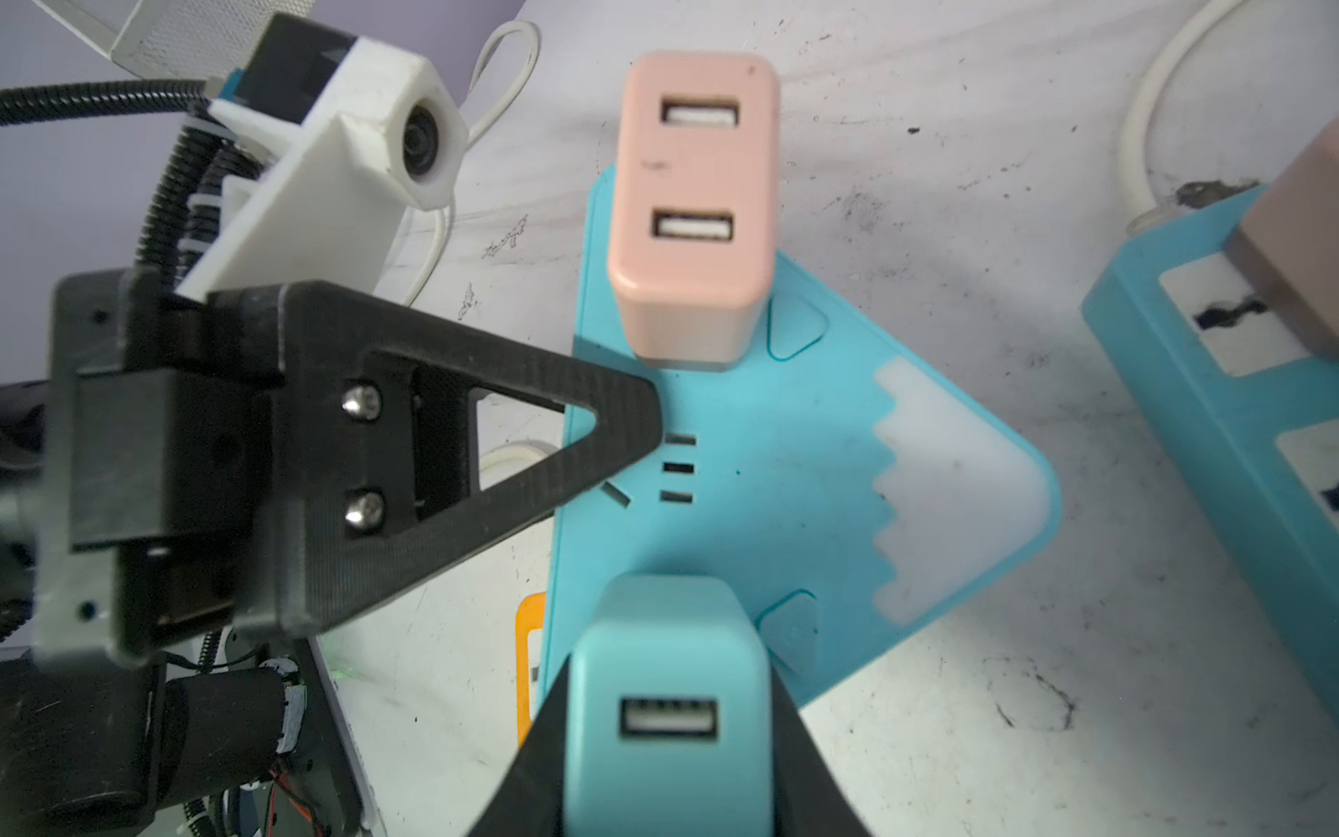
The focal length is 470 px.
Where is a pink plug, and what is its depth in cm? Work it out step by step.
Pixel: (694, 203)
Endpoints: (613, 201), (776, 215)
Apparent span = √((776 − 613)² + (215 − 201)²) = 164 px
Physical span ≈ 2.6 cm
Depth = focal length × physical span ÷ apparent span = 470 × 2.6 ÷ 164 = 7.5 cm
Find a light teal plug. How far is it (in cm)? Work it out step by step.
Pixel: (667, 709)
Endpoints: (568, 706), (770, 706)
Apparent span = 770 − 568 = 202 px
Physical span ≈ 2.6 cm
Depth = focal length × physical span ÷ apparent span = 470 × 2.6 ÷ 202 = 6.0 cm
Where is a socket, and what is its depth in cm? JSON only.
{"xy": [759, 469], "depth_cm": 11.1}
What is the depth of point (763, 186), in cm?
7.4
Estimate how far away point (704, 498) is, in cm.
11.1
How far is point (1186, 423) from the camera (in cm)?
13.9
